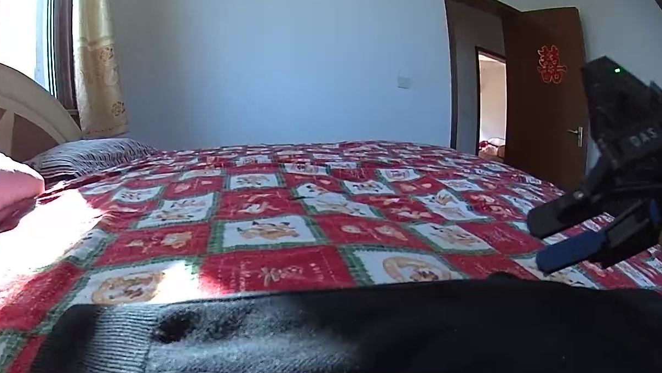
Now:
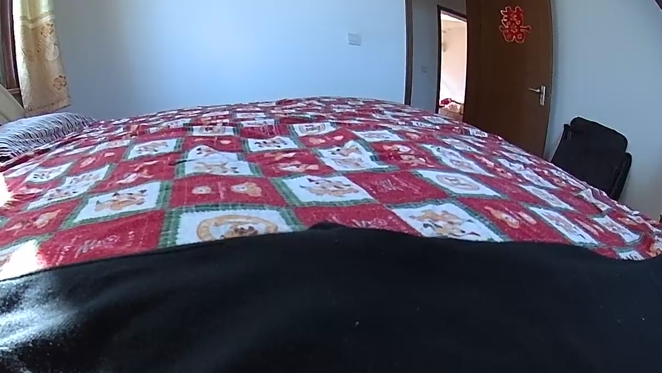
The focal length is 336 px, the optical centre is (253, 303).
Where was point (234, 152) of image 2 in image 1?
[339, 193]
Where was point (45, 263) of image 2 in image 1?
[221, 287]
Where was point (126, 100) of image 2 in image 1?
[179, 134]
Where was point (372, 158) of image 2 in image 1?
[468, 208]
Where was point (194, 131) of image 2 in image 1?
[287, 168]
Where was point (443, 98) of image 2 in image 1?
[481, 140]
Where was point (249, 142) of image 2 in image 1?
[346, 184]
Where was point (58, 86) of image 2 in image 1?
[117, 113]
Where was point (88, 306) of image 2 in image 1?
[359, 339]
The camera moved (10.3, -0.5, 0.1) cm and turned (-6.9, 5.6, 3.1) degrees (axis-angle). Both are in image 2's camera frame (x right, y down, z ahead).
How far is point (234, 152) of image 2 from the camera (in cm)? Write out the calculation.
In image 1: (339, 193)
Lens distortion: too large to triangulate
Depth by eye ~ 45.4 cm
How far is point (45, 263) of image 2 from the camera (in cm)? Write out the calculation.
In image 1: (221, 287)
Lens distortion: too large to triangulate
Depth by eye ~ 19.9 cm
